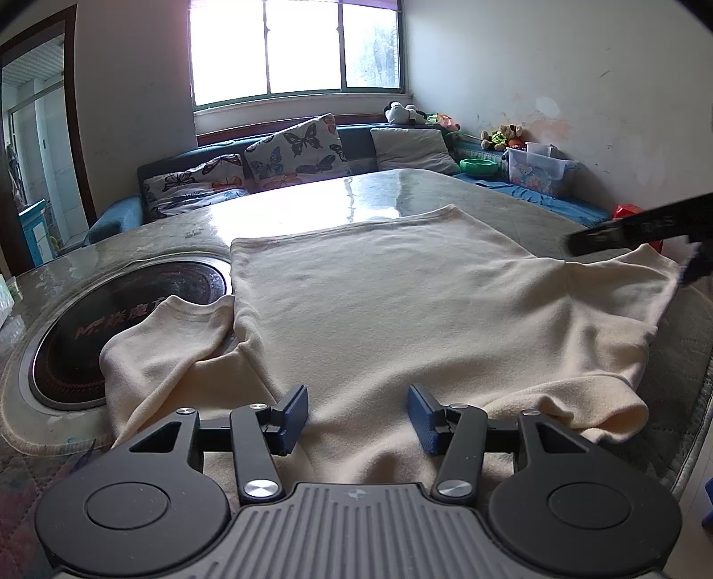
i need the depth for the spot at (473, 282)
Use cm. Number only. 25.5
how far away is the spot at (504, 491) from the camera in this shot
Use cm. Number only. 5.9
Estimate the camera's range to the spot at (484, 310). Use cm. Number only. 22.4
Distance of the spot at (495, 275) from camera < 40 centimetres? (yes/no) Yes
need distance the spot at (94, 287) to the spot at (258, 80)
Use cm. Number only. 270.5
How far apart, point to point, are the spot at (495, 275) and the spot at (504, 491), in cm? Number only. 22.7
